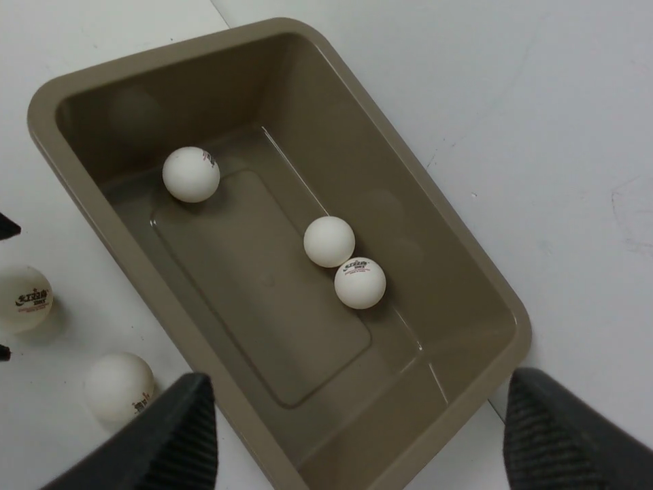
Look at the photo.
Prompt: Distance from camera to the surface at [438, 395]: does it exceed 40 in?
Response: No

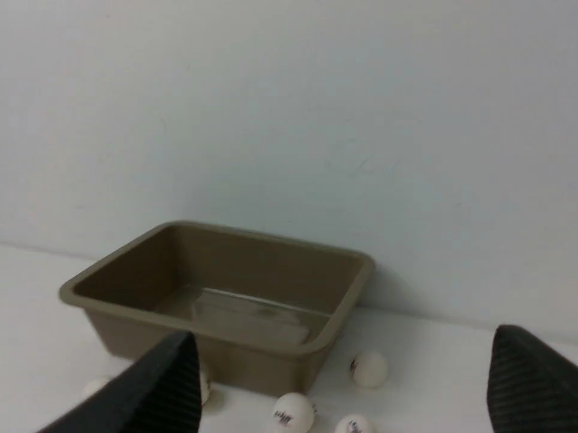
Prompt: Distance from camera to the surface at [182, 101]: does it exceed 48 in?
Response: No

